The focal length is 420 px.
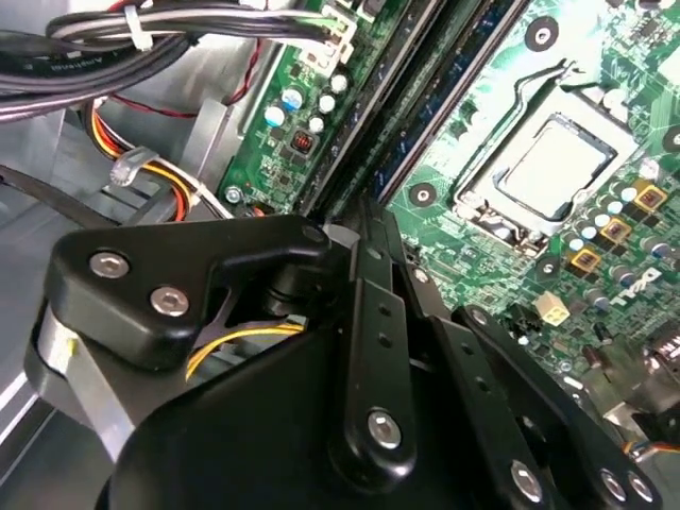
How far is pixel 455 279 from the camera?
21.3 centimetres

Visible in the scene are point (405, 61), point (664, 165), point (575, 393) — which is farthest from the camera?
point (575, 393)

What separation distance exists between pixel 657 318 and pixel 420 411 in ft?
0.678

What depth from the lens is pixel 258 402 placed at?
0.222 ft

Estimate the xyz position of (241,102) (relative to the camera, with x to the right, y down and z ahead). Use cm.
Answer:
(-4.2, -6.4, 18.0)

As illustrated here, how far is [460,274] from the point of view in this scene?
0.211 meters

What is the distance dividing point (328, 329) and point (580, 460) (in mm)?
58

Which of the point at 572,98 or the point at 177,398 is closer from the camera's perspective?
the point at 177,398

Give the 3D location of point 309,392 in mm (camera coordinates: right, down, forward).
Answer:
(-5, 25, 74)

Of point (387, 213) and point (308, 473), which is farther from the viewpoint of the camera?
point (387, 213)

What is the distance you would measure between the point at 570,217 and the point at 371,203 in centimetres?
9.2

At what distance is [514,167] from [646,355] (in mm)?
144

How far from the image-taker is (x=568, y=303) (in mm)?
218

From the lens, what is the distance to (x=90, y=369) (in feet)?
0.231

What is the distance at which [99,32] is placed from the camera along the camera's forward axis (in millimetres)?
106

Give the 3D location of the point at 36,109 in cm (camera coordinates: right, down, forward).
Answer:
(-8.3, -3.9, 11.4)

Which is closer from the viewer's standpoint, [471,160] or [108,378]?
[108,378]

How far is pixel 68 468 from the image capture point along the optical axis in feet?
0.581

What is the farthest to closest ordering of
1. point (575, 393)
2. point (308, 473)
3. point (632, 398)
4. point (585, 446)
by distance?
point (575, 393)
point (632, 398)
point (585, 446)
point (308, 473)

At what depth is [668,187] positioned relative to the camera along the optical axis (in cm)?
18.3

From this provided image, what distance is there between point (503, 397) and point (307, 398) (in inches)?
1.61

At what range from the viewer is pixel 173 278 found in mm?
79
